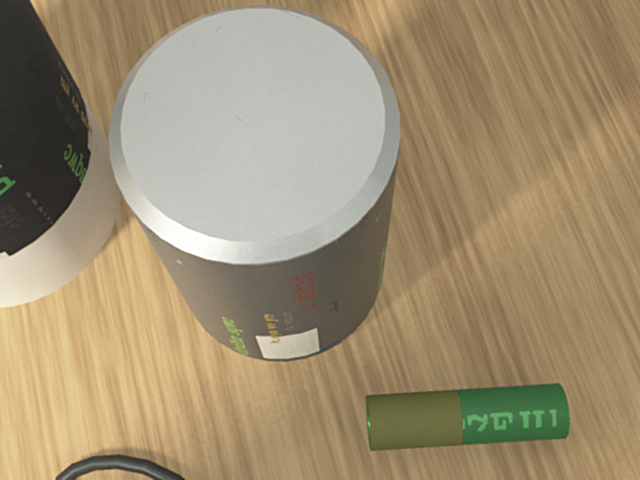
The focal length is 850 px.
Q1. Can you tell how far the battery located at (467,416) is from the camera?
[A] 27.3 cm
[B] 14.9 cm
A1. [A]

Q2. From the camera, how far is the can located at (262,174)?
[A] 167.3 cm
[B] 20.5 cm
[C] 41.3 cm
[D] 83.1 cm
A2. [B]

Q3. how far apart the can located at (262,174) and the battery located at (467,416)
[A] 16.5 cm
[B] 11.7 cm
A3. [B]

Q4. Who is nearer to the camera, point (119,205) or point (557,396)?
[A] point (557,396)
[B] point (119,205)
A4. [A]

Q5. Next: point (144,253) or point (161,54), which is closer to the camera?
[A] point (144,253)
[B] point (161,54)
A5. [B]

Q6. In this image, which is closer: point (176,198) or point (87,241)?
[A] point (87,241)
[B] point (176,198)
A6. [B]

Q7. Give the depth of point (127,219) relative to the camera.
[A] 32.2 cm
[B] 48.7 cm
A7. [A]

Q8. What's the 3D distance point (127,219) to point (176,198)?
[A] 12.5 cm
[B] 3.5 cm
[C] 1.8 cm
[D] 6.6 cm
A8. [A]

